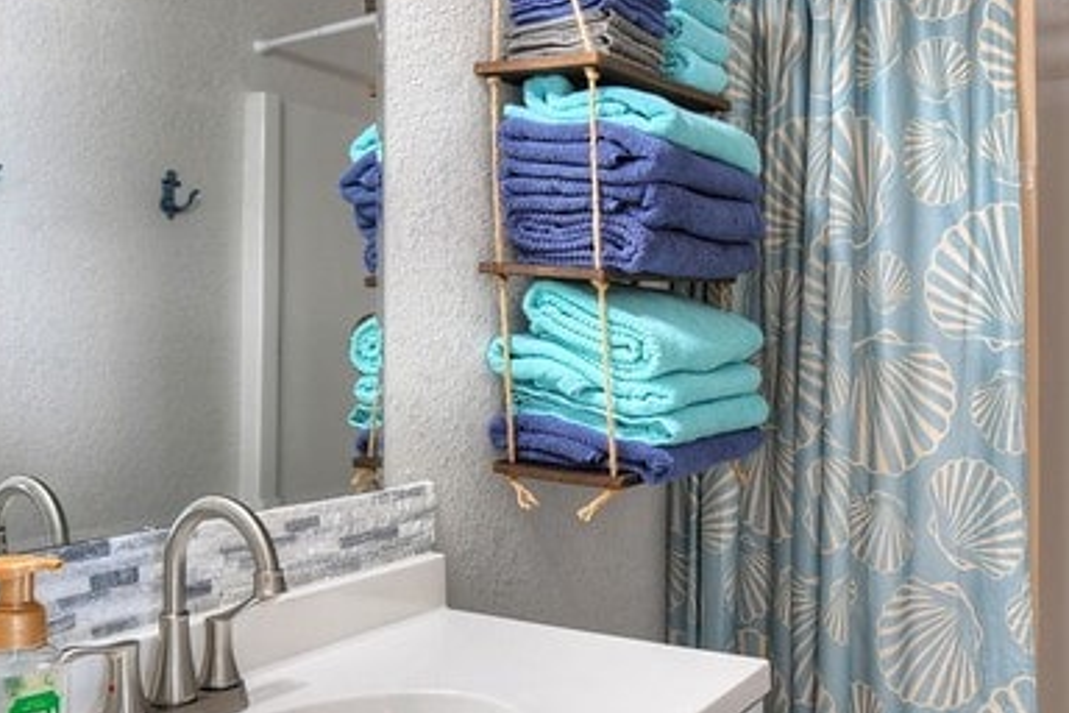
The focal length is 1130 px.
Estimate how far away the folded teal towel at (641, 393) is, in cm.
139.4
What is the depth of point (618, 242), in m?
1.38
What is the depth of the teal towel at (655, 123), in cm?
138.0
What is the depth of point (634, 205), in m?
1.39
